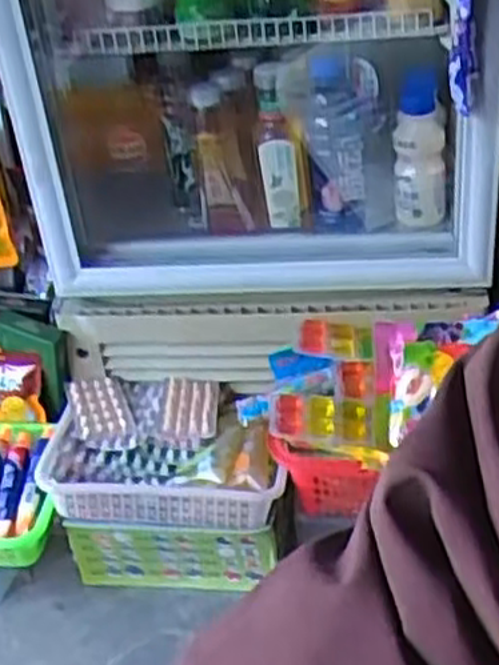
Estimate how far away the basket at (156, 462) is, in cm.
111.9
